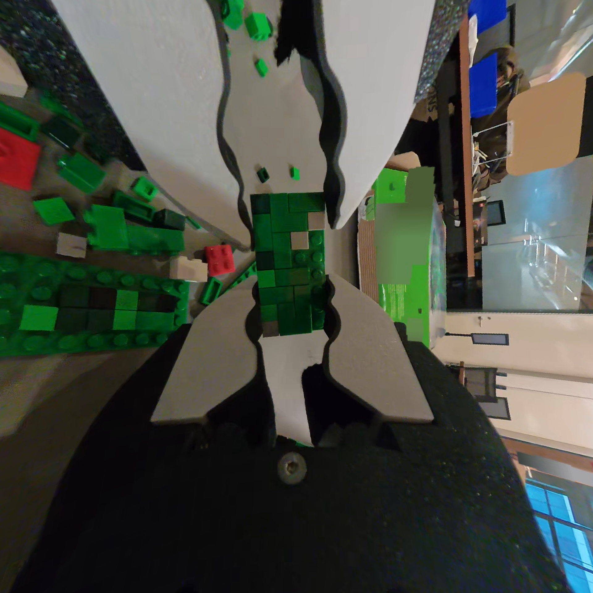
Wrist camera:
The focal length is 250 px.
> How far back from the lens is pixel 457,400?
Approximately 0.067 meters
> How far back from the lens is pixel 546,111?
Approximately 1.063 meters
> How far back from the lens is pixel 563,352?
Approximately 3.176 meters
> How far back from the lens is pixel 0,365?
Approximately 0.078 meters
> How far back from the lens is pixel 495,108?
Approximately 1.206 meters
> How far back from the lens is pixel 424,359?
Approximately 0.078 meters
